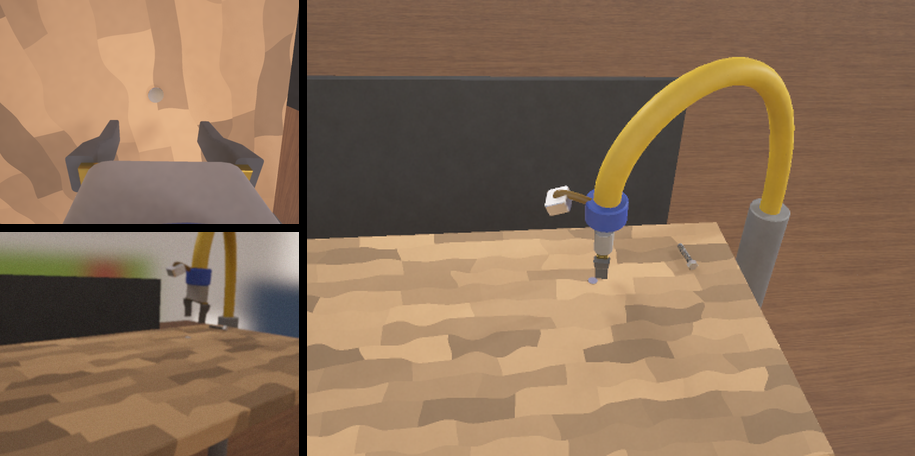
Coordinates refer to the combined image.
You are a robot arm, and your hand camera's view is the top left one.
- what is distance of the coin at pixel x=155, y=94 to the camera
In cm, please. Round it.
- Its depth is about 19 centimeters.
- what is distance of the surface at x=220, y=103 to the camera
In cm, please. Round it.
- Its depth is about 21 centimeters.
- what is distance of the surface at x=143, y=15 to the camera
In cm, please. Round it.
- Its depth is about 16 centimeters.
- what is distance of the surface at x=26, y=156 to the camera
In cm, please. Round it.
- Its depth is about 21 centimeters.
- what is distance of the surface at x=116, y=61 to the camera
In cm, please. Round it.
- Its depth is about 17 centimeters.
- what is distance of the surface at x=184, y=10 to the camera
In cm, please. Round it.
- Its depth is about 16 centimeters.
